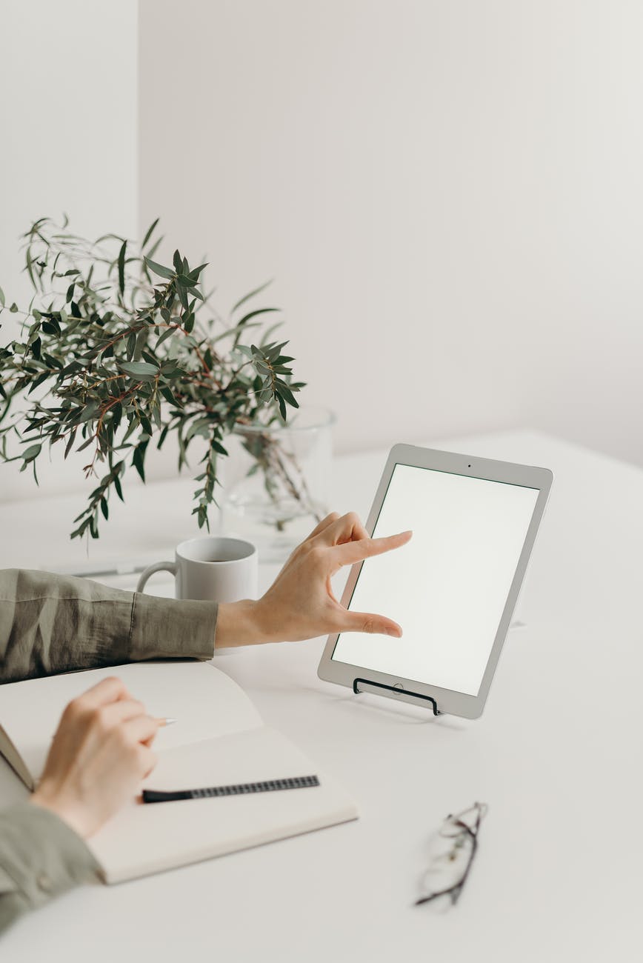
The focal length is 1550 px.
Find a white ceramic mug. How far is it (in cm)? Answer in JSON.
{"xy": [211, 569], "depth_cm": 152.5}
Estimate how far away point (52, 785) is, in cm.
119.7
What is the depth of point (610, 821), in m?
1.272
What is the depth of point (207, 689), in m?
1.392
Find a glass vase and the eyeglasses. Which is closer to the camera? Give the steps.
Glass vase: at (277, 481), depth: about 188.1 cm
Eyeglasses: at (453, 854), depth: about 122.9 cm
Depths: 122.9 < 188.1
Closer to the camera: eyeglasses
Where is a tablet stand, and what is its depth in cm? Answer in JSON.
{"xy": [398, 692], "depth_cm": 143.0}
